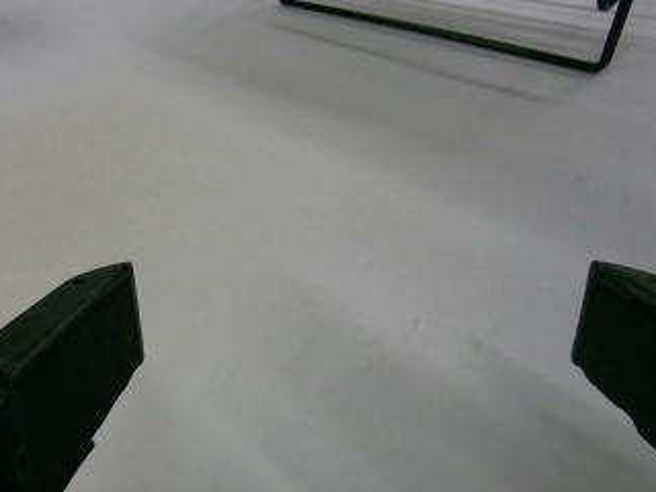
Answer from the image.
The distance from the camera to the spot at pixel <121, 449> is 0.126 metres.
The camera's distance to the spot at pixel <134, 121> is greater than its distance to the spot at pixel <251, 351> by 0.095 metres.
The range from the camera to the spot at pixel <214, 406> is 0.130 metres.
